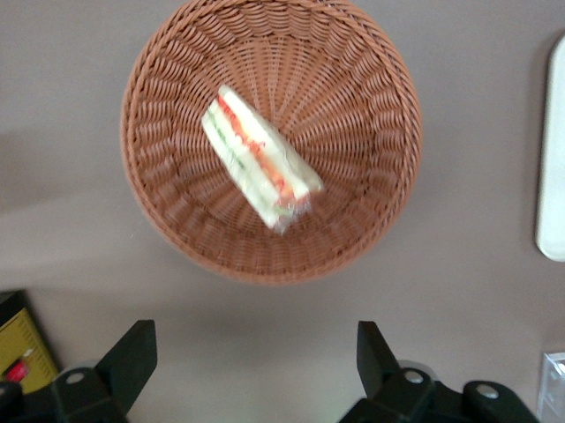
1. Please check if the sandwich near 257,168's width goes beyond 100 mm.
no
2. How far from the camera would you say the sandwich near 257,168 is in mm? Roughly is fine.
The camera is 290 mm from the sandwich near 257,168.
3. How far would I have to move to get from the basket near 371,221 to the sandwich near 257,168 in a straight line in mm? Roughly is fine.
147 mm or so.
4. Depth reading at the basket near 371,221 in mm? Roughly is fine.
Maybe 368 mm.
